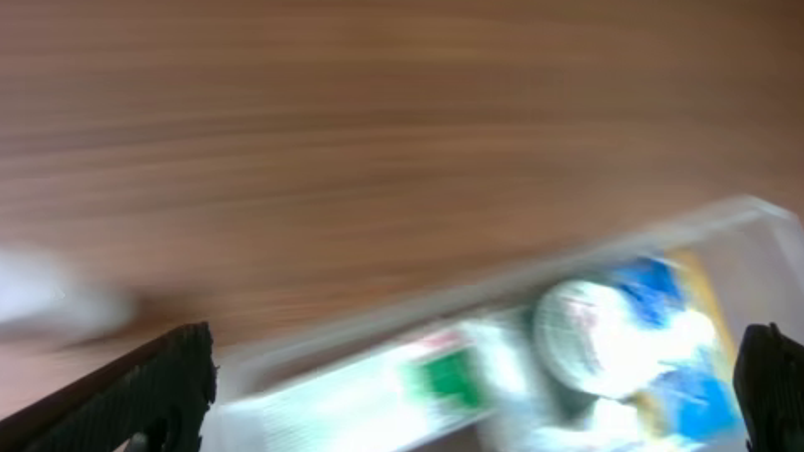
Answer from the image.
How far to the side of the end effector does the small Calamol bottle lie, in mm?
240 mm to the left
Along the approach direction, how far must the gripper still advance to reach the small Calamol bottle, in mm?
Around 147 mm
